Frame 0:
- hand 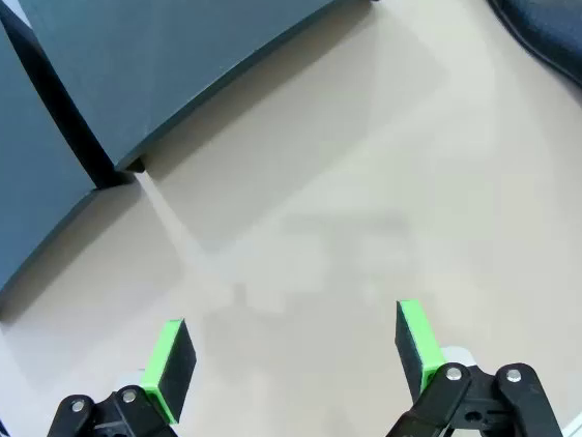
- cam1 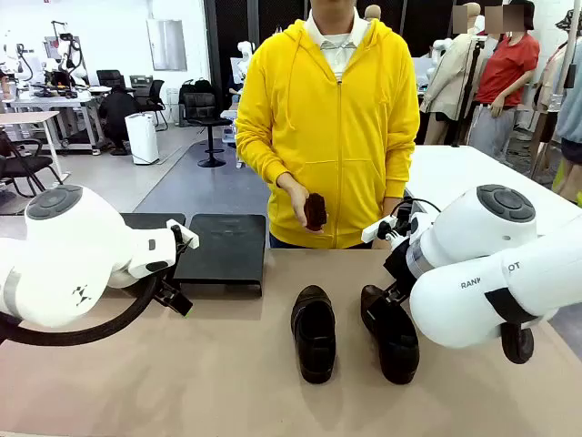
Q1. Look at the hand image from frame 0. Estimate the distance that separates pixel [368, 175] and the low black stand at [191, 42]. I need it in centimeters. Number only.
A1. 14.0

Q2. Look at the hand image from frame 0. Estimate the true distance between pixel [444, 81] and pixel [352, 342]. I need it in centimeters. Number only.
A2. 19.4

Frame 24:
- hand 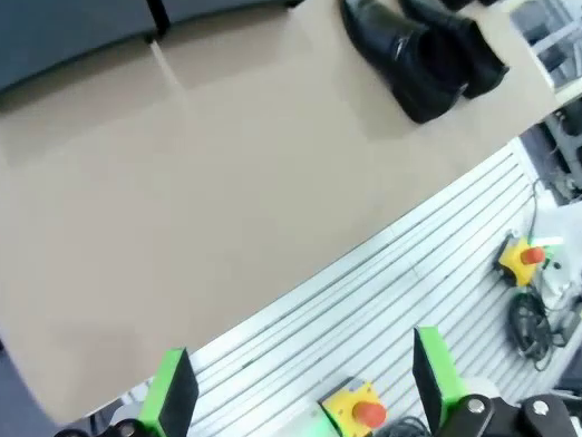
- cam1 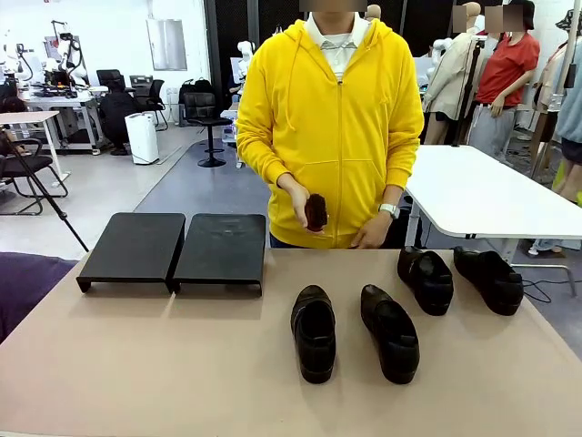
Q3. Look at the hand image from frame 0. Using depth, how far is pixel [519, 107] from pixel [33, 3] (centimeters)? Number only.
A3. 36.3

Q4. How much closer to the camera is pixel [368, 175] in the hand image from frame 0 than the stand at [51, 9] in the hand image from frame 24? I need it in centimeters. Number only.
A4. 11.2

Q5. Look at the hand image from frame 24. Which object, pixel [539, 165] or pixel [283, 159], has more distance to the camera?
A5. pixel [539, 165]

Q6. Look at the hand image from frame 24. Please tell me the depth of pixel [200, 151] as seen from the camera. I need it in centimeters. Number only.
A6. 47.4

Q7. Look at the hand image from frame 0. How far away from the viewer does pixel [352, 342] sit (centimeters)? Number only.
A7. 23.9

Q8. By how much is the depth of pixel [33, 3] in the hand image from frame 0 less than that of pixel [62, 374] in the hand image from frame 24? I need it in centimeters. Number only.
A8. 16.5

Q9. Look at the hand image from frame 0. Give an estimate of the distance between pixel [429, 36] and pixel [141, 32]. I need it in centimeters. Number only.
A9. 20.3

